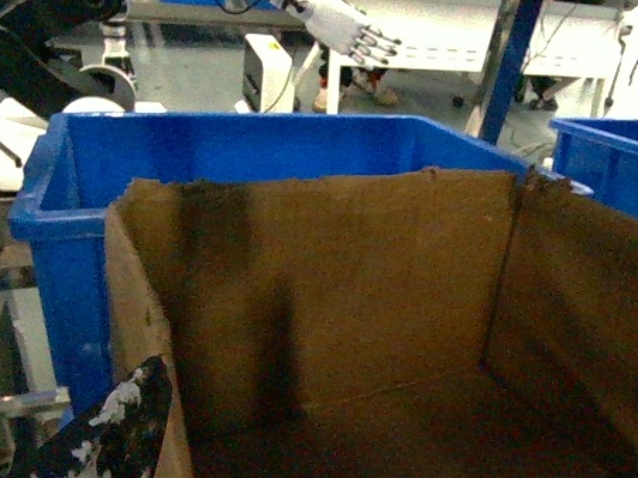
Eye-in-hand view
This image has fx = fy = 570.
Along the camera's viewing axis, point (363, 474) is 40.3 cm out.
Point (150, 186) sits 33.4 cm from the camera.
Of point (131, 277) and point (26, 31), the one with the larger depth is point (26, 31).
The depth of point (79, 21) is 114.8 cm.
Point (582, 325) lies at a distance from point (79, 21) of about 110.4 cm.
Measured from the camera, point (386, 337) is 45.7 cm away.
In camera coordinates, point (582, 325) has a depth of 40.5 cm.
